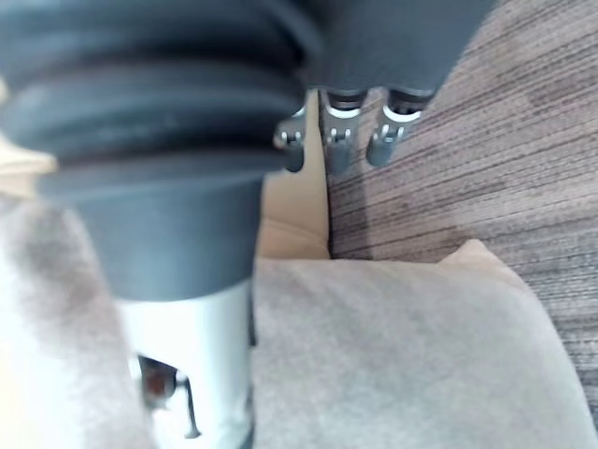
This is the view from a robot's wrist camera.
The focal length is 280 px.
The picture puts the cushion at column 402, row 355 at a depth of 13.4 cm.
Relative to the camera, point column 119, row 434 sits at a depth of 9.6 cm.
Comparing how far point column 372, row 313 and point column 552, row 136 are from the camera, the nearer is point column 372, row 313.
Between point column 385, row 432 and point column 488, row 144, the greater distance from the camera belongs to point column 488, row 144.
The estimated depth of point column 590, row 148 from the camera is 28.3 cm.
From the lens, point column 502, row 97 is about 34.8 cm away.
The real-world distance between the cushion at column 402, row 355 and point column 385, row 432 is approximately 3.5 cm.
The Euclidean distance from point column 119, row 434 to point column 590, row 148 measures 44.4 cm.
